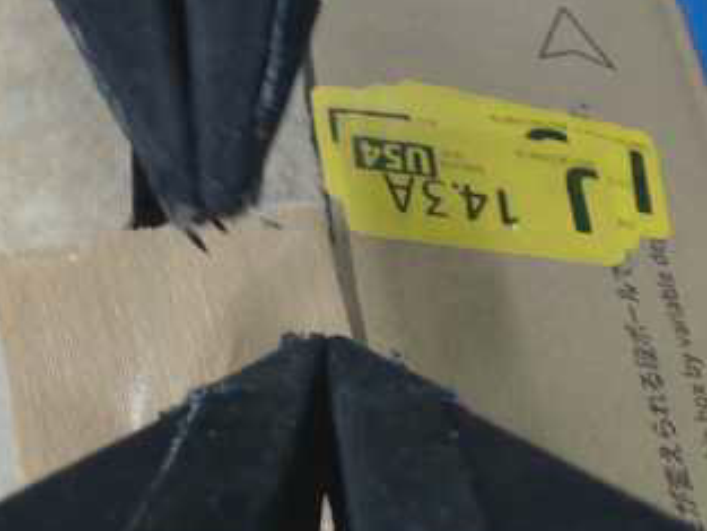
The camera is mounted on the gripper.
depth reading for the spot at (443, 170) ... 9.2 in
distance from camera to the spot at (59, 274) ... 8.4 in
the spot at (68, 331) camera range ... 8.2 in
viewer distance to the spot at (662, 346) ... 8.8 in
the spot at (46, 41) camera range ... 9.7 in
